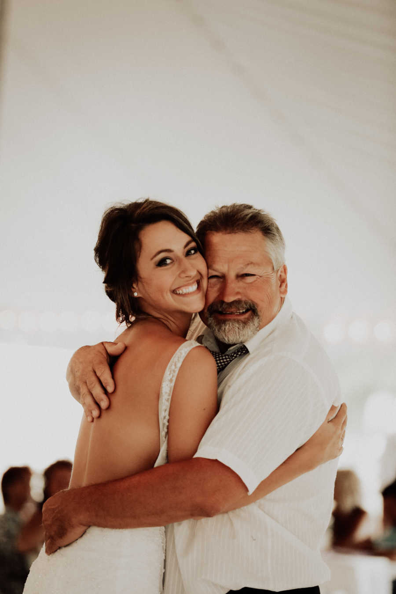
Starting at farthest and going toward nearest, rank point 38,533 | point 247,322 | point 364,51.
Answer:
point 364,51 → point 38,533 → point 247,322

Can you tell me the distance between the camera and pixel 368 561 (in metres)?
4.52

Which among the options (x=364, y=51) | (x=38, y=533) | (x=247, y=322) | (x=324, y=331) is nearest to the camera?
(x=247, y=322)

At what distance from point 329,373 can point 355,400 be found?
22.0 feet

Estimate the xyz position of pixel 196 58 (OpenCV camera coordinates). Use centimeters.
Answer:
(-1, -192, 471)

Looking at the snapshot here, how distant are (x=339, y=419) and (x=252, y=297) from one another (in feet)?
1.59

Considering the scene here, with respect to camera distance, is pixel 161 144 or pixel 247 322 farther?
pixel 161 144

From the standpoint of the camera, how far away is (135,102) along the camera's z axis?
4.86 metres

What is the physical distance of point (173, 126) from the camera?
5.01 meters

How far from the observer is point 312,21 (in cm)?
457

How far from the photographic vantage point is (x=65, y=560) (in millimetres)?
1650

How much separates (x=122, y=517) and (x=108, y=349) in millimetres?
511

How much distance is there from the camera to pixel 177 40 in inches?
183

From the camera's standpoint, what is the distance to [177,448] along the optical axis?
5.19 ft

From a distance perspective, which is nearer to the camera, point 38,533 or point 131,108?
point 38,533

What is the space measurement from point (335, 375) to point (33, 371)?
235 inches

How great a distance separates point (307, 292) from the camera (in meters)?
6.44

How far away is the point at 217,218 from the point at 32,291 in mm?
4852

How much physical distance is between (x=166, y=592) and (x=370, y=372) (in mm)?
6870

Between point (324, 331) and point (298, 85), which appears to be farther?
point (324, 331)

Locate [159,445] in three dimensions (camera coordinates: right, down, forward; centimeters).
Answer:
(-11, 42, 165)

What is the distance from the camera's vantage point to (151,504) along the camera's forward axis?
1.49 m

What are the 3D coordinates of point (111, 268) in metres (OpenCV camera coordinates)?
(-0.30, -0.10, 1.99)
